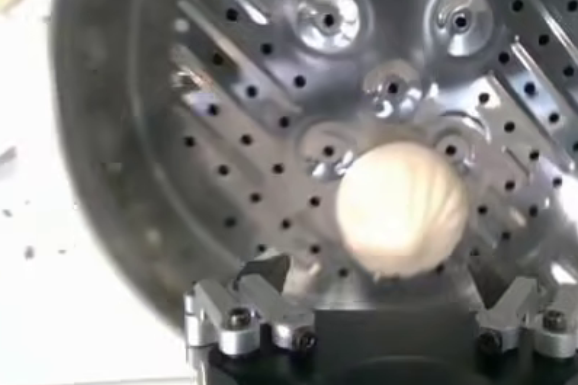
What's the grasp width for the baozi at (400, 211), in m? Measured across, the baozi at (400, 211) comes to 0.074 m.
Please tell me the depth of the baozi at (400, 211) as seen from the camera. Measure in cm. From the lens, the baozi at (400, 211) is about 25.3 cm away.
